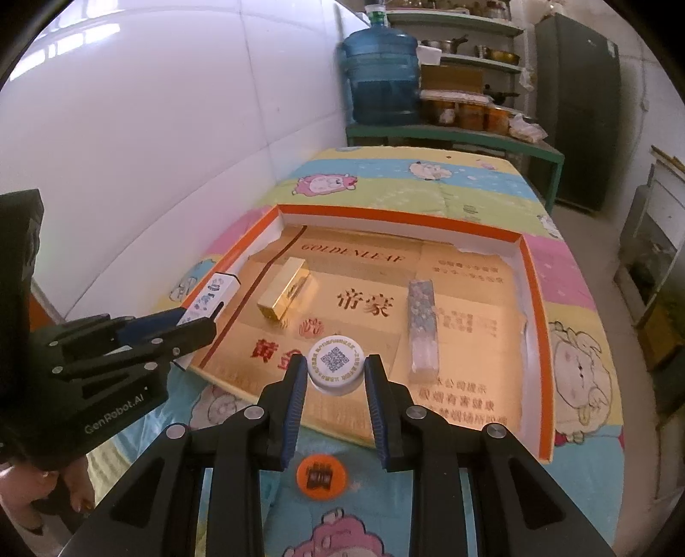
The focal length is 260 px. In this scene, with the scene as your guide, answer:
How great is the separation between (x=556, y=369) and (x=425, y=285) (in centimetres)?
13.8

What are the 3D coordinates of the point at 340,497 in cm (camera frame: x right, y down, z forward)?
(0.2, 12.2, 12.4)

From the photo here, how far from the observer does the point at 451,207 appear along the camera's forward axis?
341mm

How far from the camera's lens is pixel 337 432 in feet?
0.502

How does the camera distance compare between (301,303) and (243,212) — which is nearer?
(301,303)

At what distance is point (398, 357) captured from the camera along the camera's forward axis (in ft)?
0.615

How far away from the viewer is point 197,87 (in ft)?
0.819

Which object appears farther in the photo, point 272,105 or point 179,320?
point 272,105

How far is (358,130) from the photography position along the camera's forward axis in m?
0.815

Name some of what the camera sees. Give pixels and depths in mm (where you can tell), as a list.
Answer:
- cartoon bedsheet (428, 188): 388 mm
- QR code (336, 363): 125 mm
- gold box (284, 296): 226 mm
- orange disc (320, 475): 127 mm
- clear glittery bar (422, 330)

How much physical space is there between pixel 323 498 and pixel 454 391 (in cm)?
11.1

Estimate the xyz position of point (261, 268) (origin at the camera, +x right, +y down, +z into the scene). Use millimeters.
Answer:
(-81, -26, 273)

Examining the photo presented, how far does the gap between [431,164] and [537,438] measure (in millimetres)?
517

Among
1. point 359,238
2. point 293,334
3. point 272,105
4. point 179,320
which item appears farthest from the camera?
point 272,105

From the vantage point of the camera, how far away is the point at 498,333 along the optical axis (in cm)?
18.5

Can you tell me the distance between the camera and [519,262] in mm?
224

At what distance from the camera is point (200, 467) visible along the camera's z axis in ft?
0.204

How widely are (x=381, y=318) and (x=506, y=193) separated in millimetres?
362
